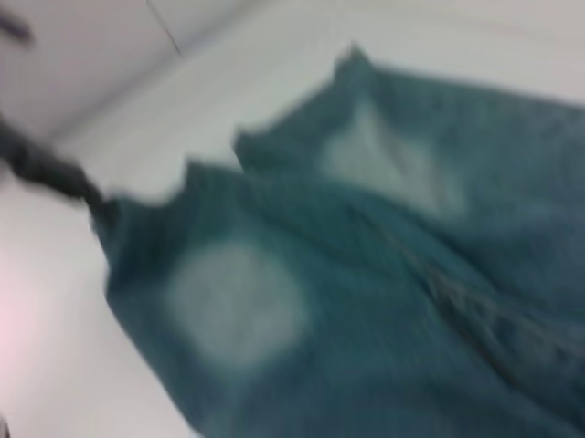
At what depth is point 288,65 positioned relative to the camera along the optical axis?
65.4cm

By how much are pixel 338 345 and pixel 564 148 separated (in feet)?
0.676

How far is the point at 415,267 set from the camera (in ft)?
1.178

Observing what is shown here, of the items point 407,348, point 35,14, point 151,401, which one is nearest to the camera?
point 407,348

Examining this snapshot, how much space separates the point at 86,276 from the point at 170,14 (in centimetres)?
45.1

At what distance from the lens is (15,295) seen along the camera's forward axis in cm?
55.0

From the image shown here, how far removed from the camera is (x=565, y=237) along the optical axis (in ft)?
1.078

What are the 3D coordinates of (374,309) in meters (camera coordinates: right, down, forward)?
(0.049, 0.058, 0.358)

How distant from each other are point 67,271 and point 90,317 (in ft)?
0.280

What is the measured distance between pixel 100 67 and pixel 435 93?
0.512 meters

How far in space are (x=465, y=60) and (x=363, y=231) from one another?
211 mm

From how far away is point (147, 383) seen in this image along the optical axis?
402 mm

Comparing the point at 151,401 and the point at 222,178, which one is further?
the point at 222,178

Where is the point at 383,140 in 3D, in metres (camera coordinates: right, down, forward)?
(0.073, -0.069, 0.476)

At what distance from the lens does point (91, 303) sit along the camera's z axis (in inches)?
19.38

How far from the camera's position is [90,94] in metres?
0.802

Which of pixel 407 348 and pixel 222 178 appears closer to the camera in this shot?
pixel 407 348

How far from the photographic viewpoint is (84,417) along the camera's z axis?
0.405 m

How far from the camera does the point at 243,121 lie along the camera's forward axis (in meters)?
0.603

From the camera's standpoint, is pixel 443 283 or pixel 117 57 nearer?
pixel 443 283

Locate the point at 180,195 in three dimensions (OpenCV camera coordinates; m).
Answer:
(-0.114, -0.024, 0.538)

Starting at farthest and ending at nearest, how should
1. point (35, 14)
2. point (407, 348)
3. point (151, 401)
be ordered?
1. point (35, 14)
2. point (151, 401)
3. point (407, 348)

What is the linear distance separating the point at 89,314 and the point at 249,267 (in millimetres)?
155
